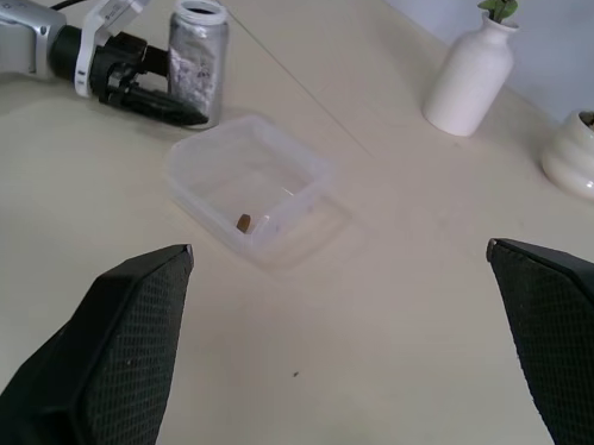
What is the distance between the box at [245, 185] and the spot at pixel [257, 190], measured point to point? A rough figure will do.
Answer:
12 mm.
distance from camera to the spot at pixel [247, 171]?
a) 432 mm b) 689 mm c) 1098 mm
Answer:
a
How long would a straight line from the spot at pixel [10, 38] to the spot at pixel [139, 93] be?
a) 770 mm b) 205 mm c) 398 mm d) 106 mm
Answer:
d
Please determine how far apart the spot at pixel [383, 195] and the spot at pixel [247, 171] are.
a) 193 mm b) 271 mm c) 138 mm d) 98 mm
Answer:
c
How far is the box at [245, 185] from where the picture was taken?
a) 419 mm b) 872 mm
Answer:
a
